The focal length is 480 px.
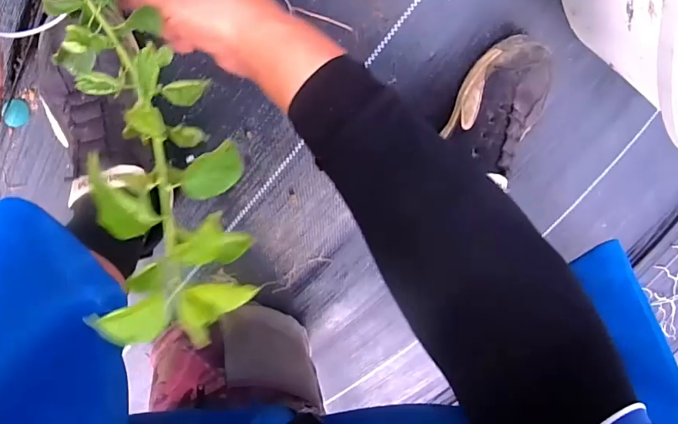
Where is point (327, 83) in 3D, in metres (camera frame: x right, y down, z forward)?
(-0.005, -0.069, 0.249)

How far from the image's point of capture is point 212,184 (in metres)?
0.20

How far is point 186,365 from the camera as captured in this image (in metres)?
0.55

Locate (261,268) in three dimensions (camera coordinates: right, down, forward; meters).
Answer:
(-0.101, 0.075, 0.615)

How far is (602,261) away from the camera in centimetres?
36.5

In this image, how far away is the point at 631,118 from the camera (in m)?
0.56

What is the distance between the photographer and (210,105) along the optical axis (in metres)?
0.44

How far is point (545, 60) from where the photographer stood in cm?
46.1

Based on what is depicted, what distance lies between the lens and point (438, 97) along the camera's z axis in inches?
20.13

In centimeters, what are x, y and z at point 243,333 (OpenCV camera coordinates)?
(-12.1, 16.1, 59.8)

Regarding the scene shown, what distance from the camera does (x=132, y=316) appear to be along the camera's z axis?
0.546 feet

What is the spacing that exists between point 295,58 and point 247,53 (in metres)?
0.03

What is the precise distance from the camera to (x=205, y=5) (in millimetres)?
240
